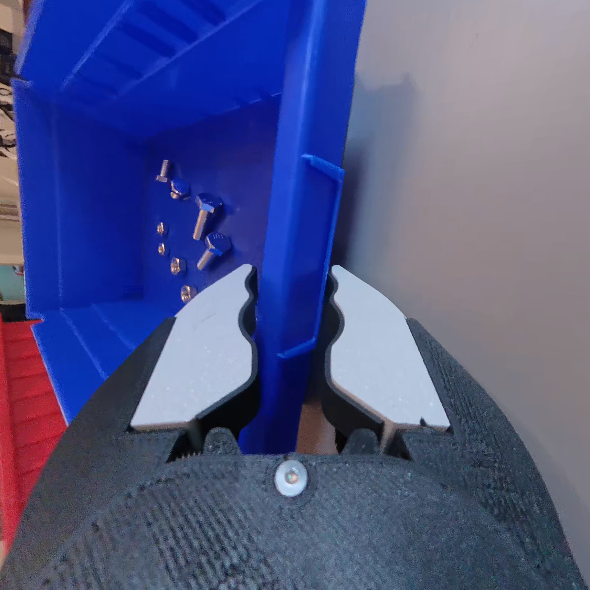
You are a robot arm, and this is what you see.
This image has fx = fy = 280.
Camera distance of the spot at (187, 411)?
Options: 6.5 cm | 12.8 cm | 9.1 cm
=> 6.5 cm
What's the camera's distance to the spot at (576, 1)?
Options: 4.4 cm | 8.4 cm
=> 8.4 cm
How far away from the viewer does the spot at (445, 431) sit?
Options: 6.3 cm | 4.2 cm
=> 6.3 cm
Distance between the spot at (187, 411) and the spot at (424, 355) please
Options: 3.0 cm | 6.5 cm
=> 6.5 cm
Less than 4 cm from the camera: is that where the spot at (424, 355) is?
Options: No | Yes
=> No
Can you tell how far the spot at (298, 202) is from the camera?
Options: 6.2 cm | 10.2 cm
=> 10.2 cm
